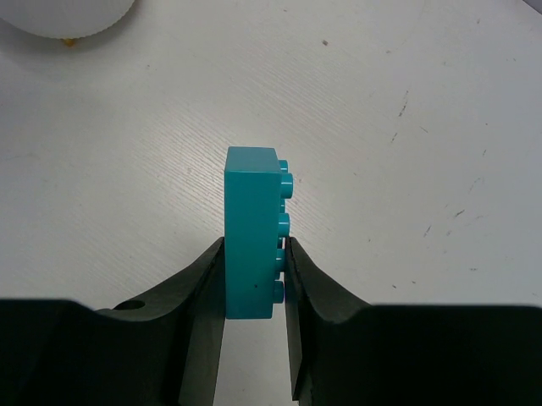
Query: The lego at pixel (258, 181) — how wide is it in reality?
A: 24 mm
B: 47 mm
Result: A: 24 mm
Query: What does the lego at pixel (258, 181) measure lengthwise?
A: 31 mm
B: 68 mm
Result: B: 68 mm
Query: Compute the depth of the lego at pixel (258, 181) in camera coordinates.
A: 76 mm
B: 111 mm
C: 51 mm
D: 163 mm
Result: B: 111 mm
